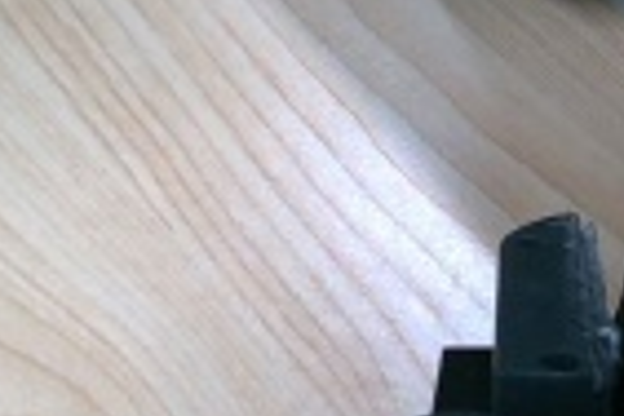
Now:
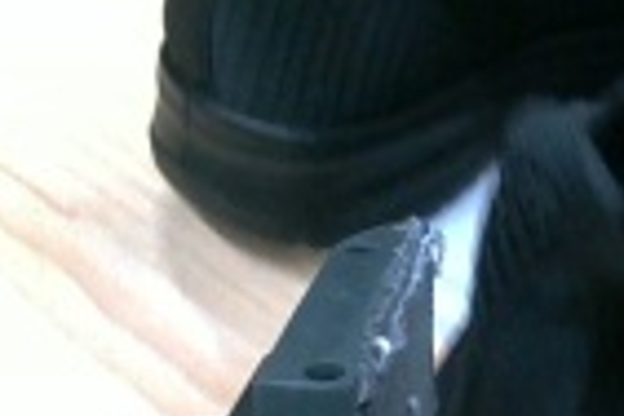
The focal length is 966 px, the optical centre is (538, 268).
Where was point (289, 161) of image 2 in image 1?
out of view
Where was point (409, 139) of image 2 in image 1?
out of view
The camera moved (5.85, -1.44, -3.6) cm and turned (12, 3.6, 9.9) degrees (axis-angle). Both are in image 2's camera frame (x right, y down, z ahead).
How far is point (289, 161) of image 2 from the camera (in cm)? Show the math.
In image 1: out of view, so can't triangulate
Depth ≈ 25.1 cm
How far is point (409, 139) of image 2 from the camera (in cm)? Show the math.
In image 1: out of view, so can't triangulate
Depth ≈ 26.6 cm
